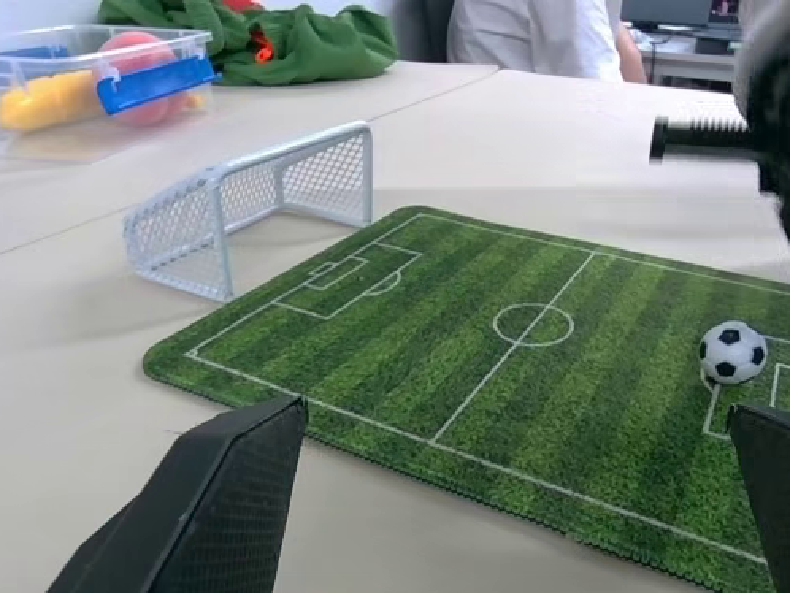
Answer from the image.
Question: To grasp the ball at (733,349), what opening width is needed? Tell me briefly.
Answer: Just about 2.4 cm.

